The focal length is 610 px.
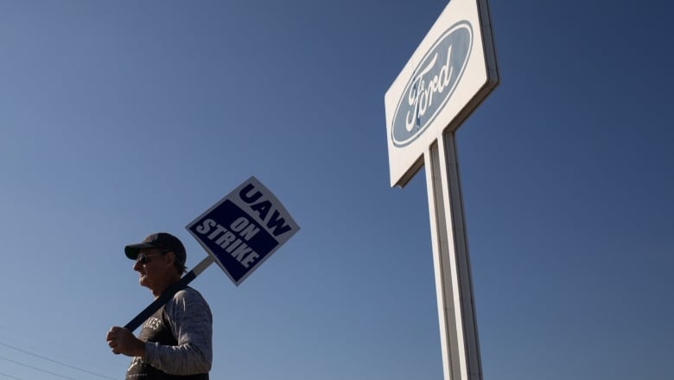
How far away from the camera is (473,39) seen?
8844 millimetres

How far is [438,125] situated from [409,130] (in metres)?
1.60

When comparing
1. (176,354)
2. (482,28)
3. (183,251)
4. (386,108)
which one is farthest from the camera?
(386,108)

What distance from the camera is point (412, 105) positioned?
37.5ft

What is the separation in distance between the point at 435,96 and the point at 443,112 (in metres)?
0.59

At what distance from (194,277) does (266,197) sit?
77 centimetres

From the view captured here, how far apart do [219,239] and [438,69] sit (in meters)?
7.29

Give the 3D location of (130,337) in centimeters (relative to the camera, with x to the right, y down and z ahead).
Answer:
(-96, 69, 285)

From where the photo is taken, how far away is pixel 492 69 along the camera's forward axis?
335 inches

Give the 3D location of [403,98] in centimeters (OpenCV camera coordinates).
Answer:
(132, -180, 1198)

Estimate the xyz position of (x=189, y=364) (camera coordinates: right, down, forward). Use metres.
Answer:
(-0.69, 0.82, 2.87)

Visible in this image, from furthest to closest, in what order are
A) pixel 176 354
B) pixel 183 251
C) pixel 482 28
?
1. pixel 482 28
2. pixel 183 251
3. pixel 176 354

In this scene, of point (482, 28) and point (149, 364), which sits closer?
point (149, 364)

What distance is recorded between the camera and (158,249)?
361 cm

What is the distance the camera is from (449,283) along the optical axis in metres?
9.36

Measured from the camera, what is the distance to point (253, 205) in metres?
3.95

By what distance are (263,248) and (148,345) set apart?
1.15m

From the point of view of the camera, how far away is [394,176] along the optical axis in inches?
477

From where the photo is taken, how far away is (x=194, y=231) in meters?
3.72

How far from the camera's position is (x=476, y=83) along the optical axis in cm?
862

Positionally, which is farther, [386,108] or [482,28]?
[386,108]

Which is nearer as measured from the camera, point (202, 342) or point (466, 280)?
point (202, 342)

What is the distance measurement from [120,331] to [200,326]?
379 millimetres
